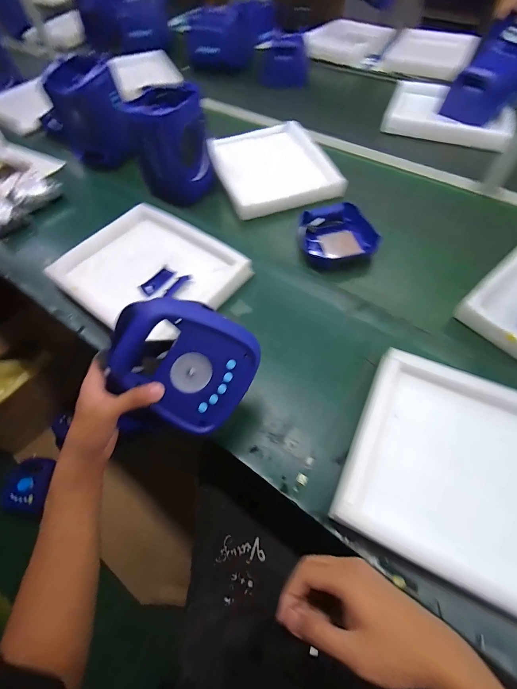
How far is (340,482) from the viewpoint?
1.494 feet

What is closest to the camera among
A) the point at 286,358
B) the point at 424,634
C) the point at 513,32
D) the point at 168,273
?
the point at 424,634

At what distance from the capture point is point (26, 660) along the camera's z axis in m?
0.33

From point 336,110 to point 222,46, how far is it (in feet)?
1.91

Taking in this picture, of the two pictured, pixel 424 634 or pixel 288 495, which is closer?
pixel 424 634

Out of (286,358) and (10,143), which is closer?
(286,358)

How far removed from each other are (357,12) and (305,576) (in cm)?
216.6

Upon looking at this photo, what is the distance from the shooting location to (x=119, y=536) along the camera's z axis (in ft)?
2.62

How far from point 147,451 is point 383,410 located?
636 mm

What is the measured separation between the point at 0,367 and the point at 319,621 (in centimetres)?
140.5

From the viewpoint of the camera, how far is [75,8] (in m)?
1.66

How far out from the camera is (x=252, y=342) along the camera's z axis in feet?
1.42

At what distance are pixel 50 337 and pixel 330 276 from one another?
3.576 ft

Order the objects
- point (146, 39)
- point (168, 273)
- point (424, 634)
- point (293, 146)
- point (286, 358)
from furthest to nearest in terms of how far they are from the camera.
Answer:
point (146, 39)
point (293, 146)
point (168, 273)
point (286, 358)
point (424, 634)

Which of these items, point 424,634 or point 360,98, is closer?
point 424,634

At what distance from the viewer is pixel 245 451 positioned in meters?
0.49

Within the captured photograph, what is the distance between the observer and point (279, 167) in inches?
35.36

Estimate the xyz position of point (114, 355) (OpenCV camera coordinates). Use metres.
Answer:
(-0.185, 0.015, 0.398)

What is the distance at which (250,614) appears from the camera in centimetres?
46.6

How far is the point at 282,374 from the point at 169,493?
1.795ft

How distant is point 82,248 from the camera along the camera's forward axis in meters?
0.70

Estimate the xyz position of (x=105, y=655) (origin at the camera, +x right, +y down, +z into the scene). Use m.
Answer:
(-0.353, 0.720, 0.717)

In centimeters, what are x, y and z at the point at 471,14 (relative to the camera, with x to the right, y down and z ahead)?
(91.2, -141.3, 132.4)
